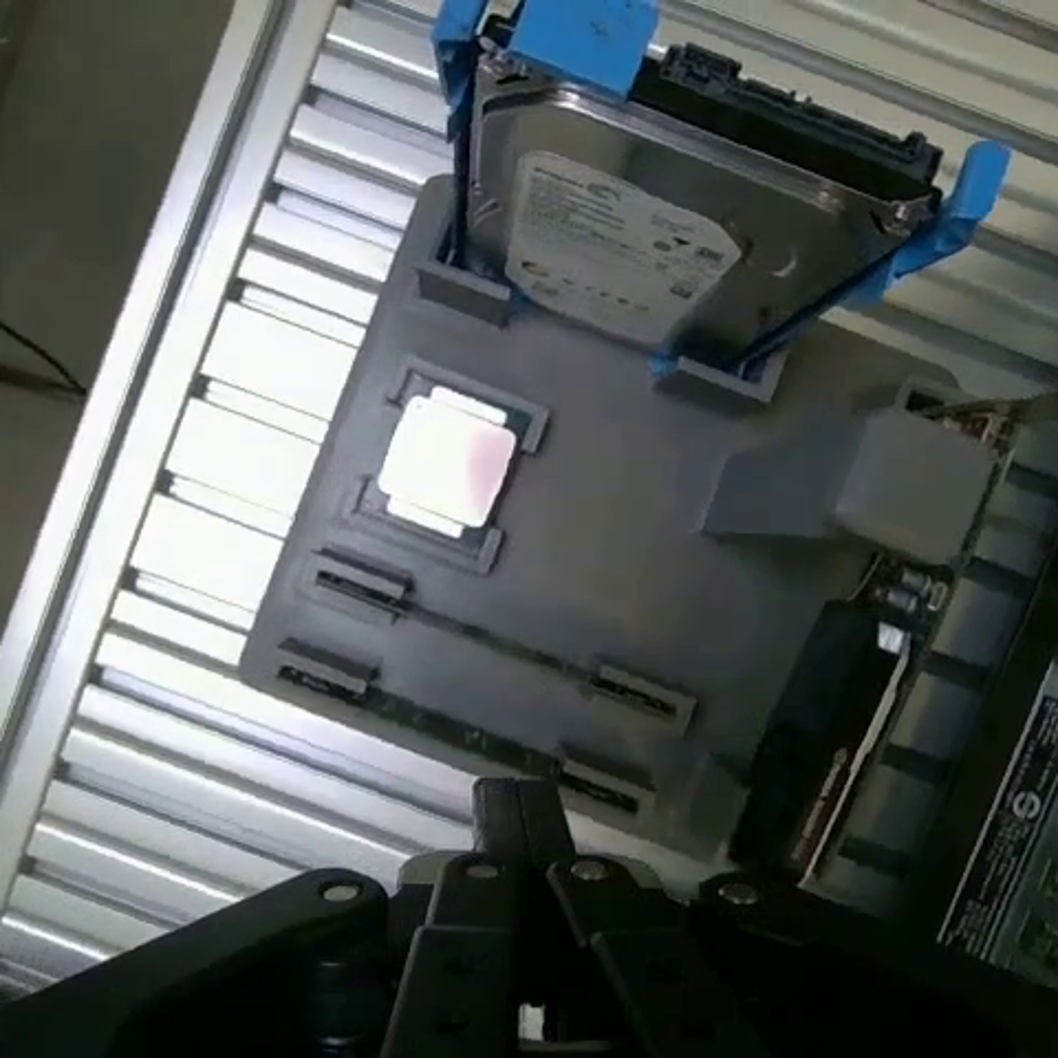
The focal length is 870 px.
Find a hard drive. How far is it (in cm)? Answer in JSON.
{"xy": [679, 219], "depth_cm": 21.0}
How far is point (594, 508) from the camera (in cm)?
32.5
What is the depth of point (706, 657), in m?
0.325
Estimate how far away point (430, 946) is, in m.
0.087
